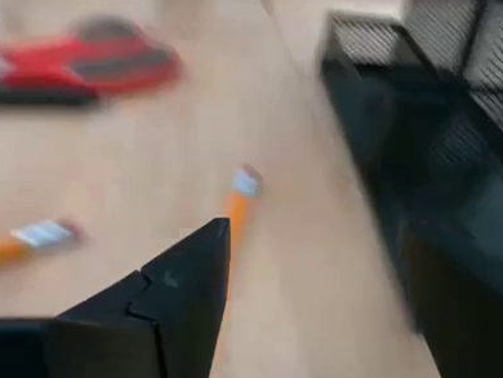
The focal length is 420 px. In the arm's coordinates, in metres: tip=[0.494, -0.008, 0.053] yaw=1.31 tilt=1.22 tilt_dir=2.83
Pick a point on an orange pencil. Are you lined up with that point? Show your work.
Orange pencil: at (16, 245)
Spot straight below the gripper: (278, 347)
Gap right in the image ≈ -0.103 m
Gap up in the image ≈ 0.028 m
Image right, in the arm's axes = (cos(yaw), sin(yaw)) = (cos(1.31), sin(1.31)) = (0.258, 0.966)
Image up, in the arm's axes = (-sin(yaw), cos(yaw)) = (-0.966, 0.258)
Move = gap right × image right + gap up × image up = -0.103 × (0.258, 0.966) + 0.028 × (-0.966, 0.258) = (-0.054, -0.092) m
Target = tip + move = (0.494, -0.008) + (-0.054, -0.092) = (0.440, -0.100) m
Distance to move = √((-0.054)² + (-0.092)²) = 0.107 m
Lined up (within 0.02 m)? 0.107 ≥ 0.02, so no
